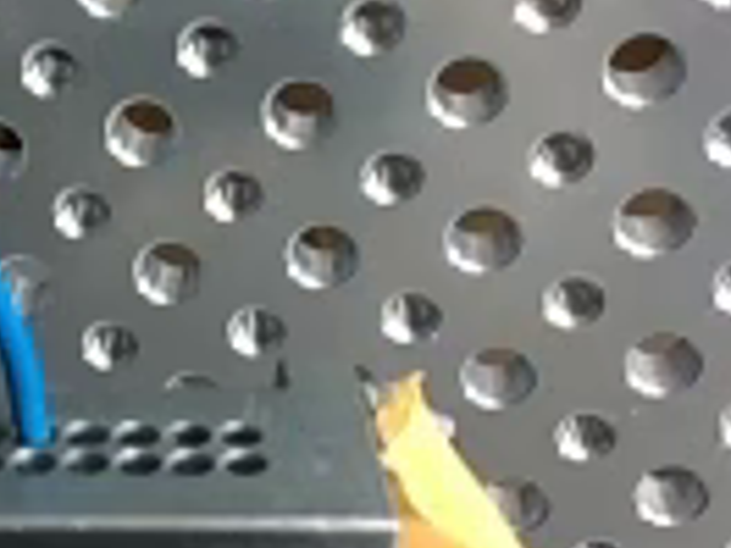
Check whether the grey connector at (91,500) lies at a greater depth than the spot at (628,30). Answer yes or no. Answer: No.
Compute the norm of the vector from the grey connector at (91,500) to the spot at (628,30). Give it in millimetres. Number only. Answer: 114
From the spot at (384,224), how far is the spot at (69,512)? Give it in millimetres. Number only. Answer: 112
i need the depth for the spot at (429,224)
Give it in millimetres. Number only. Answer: 216
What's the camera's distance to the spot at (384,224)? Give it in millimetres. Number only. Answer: 216
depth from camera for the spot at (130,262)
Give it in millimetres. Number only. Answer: 218
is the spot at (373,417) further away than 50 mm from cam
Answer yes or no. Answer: Yes.
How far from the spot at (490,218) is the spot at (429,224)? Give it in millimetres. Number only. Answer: 10
